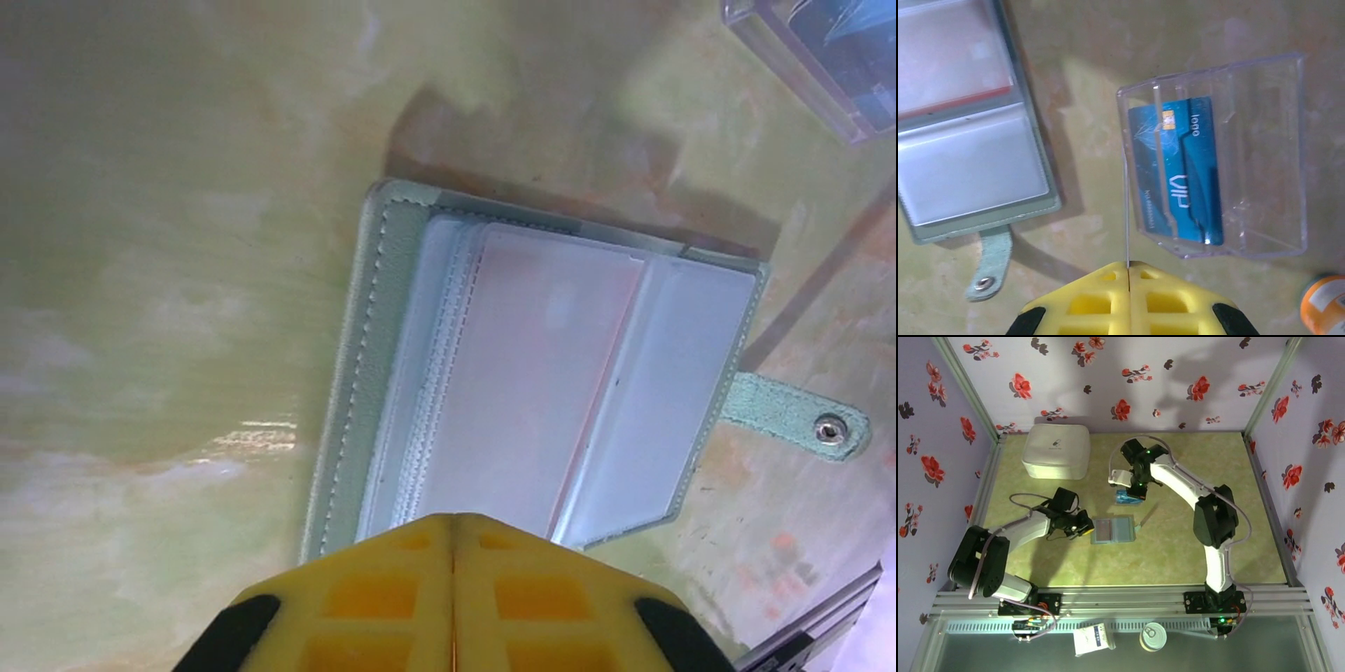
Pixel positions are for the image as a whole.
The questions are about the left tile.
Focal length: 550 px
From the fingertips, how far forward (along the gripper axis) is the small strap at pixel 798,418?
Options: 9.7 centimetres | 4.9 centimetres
9.7 centimetres

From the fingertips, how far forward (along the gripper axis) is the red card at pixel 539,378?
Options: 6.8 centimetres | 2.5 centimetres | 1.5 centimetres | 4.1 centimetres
4.1 centimetres

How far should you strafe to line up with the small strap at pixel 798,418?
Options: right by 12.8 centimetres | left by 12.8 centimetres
right by 12.8 centimetres

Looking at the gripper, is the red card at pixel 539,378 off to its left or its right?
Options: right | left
right

